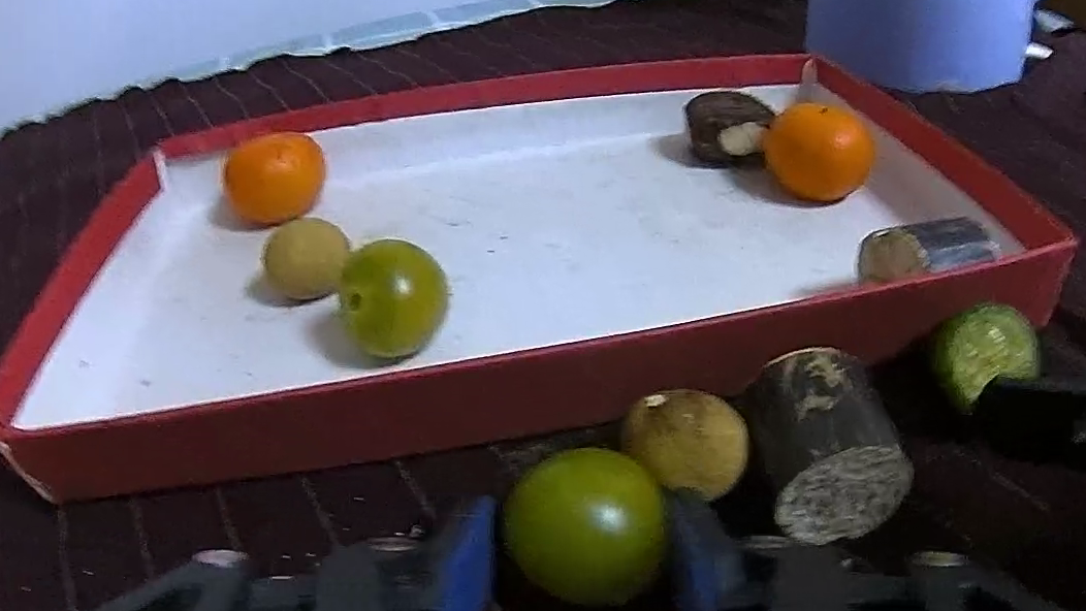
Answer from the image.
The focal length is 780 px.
Give me the direct distance from the tangerine at pixel <819, 150> to the tray at pixel <612, 271>. Reply in plain English.
Answer: Straight-line distance, the tangerine at pixel <819, 150> to the tray at pixel <612, 271>: 3.8 inches.
how wide the tangerine at pixel <819, 150> is? Answer in a sentence.
Answer: In reality, the tangerine at pixel <819, 150> is 1.6 inches wide.
In this picture, how far from the camera is the tangerine at pixel <819, 150>? Answer in a sentence.
Answer: In camera coordinates, the tangerine at pixel <819, 150> has a depth of 11.0 inches.
What's the depth of the yellowish round fruit at pixel <687, 439> in this frame? Answer in a sentence.
Answer: In this image, the depth of the yellowish round fruit at pixel <687, 439> is roughly 6.6 inches.
